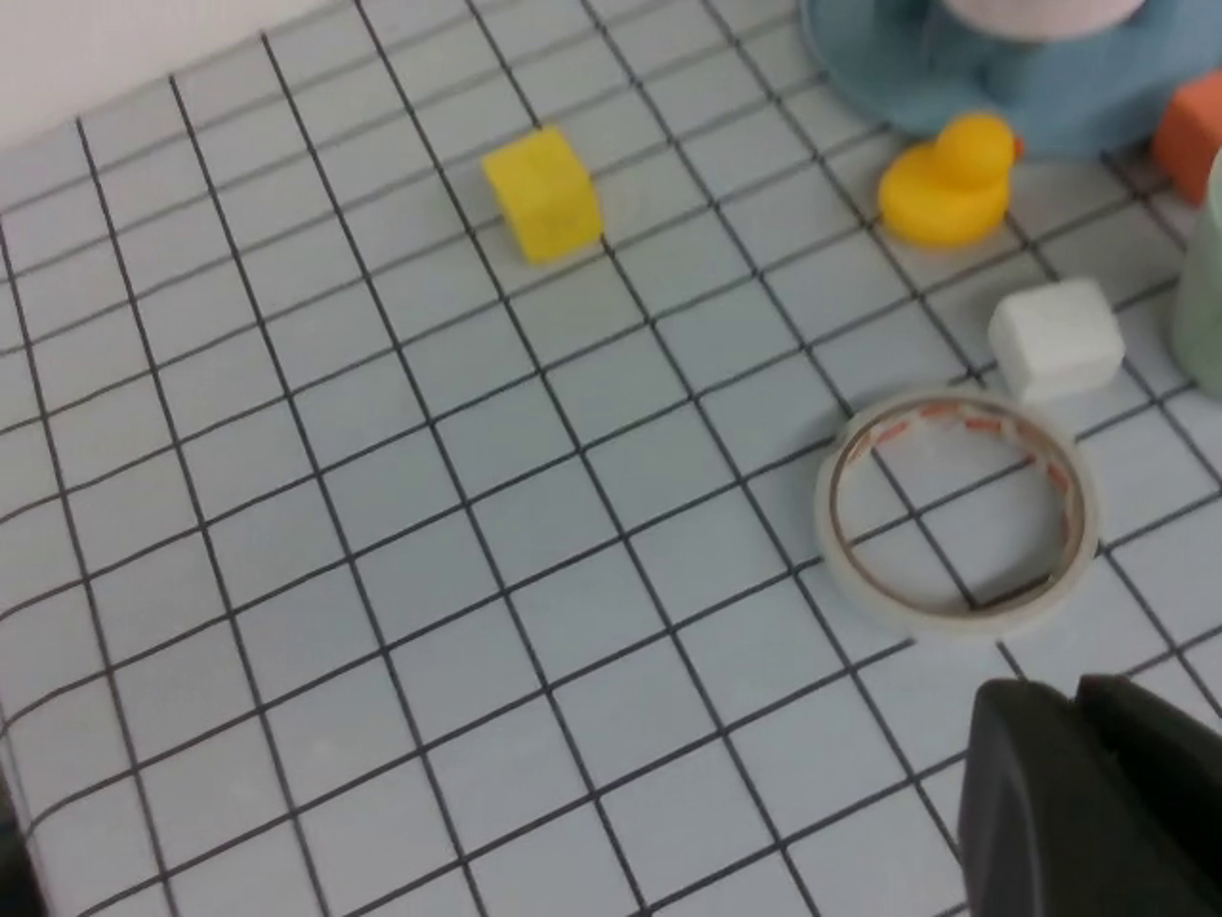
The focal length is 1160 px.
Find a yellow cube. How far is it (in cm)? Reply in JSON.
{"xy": [548, 193], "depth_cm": 46.6}
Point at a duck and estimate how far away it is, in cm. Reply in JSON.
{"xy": [946, 180], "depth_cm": 44.4}
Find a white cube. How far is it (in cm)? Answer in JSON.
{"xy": [1056, 337], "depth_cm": 40.2}
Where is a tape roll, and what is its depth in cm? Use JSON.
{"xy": [957, 509], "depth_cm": 40.6}
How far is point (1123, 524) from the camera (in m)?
0.396
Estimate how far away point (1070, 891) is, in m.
0.075
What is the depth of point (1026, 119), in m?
0.476
